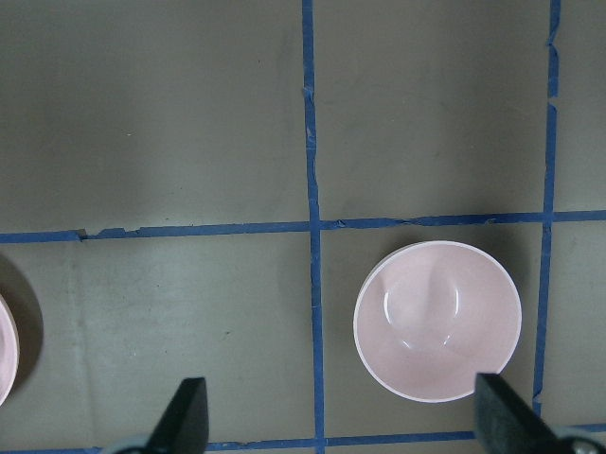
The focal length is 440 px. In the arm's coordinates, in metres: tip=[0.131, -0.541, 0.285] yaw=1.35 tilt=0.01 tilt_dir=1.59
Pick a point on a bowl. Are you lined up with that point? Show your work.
Bowl: pixel (437, 323)
Where the gripper would land: (314, 258)
Error right in the picture ≈ 0.128 m
Error up in the picture ≈ -0.071 m
Picture right, in the arm's axes = (cos(yaw), sin(yaw)) = (cos(1.35), sin(1.35)) = (0.219, 0.976)
Picture up, in the arm's axes = (-sin(yaw), cos(yaw)) = (-0.976, 0.219)
Move = error right × picture right + error up × picture up = 0.128 × (0.219, 0.976) + (-0.071) × (-0.976, 0.219) = (0.097, 0.109) m
Goal = tip + move = (0.131, -0.541) + (0.097, 0.109) = (0.228, -0.432) m
Distance to move = √(0.097² + 0.109²) = 0.146 m
Lined up (within 0.02 m)? 0.146 ≥ 0.02, so no
